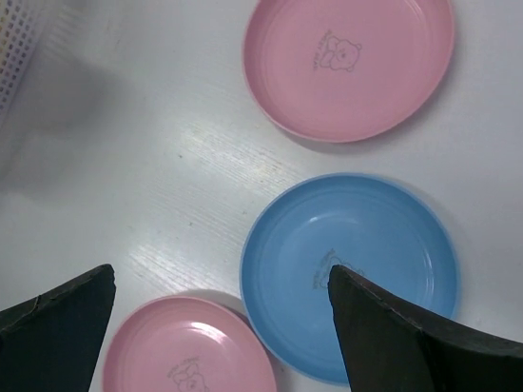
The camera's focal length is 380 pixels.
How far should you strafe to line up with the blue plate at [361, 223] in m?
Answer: It's 0.130 m right.
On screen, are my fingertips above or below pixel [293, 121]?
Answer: The fingertips appear below pixel [293, 121] in the photo.
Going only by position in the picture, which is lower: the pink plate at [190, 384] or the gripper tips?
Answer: In the picture, the pink plate at [190, 384] appears lower than the gripper tips.
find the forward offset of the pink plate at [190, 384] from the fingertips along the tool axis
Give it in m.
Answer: Still 0.047 m.
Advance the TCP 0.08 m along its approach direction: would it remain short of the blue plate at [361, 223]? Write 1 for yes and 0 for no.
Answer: 1
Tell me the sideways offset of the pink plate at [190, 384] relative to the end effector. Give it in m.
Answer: About 0.041 m left, I think.
